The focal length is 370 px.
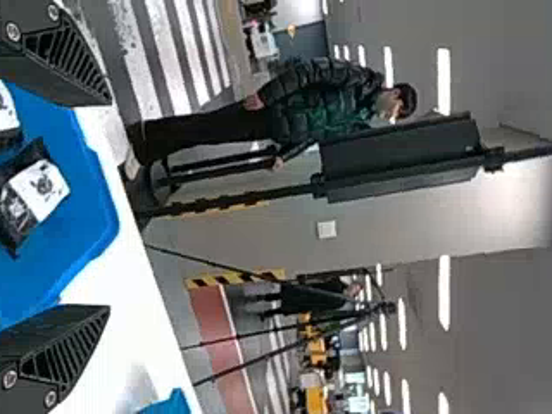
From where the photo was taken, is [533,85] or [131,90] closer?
[131,90]

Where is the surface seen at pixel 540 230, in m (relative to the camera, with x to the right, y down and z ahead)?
(1.784, 0.157, 2.674)

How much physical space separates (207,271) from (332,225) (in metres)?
1.028

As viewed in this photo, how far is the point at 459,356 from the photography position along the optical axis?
493.3cm

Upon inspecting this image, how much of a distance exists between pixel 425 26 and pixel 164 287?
4205 millimetres

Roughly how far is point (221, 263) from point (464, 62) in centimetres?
300.9

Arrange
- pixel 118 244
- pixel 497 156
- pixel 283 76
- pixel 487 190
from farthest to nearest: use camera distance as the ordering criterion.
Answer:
pixel 487 190, pixel 283 76, pixel 497 156, pixel 118 244

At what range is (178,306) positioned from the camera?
278.3cm

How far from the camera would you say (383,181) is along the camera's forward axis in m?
1.810

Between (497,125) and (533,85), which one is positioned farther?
(497,125)

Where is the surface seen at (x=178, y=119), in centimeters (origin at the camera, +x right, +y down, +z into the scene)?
(-64.5, -57.6, 241.1)

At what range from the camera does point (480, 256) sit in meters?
3.976

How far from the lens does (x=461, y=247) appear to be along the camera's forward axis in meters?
2.750

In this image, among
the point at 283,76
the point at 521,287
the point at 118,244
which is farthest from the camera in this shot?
the point at 521,287

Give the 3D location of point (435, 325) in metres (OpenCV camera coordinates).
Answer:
(2.358, 1.762, 5.764)

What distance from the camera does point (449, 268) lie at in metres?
4.930

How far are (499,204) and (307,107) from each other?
1.457 meters

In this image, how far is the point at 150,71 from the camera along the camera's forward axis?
2.745m

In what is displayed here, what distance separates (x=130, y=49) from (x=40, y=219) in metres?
2.386

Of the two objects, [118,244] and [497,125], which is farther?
[497,125]

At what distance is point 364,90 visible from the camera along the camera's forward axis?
229.6cm

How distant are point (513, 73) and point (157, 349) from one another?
3.308 meters

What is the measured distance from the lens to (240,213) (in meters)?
2.725
